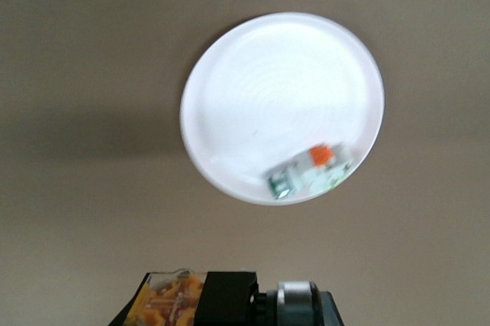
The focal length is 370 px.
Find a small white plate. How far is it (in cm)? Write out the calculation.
Position in the image: (287, 83)
Opposite edges: (181, 108), (383, 108)
Apparent size = 383 - 181 = 202 px
Real size ≈ 18.5 cm
Depth = focal length · real size / apparent size = 370 · 18.5 / 202 = 33.9 cm
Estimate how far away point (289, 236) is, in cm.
43.0
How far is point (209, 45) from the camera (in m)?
0.314
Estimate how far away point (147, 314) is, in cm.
12.5
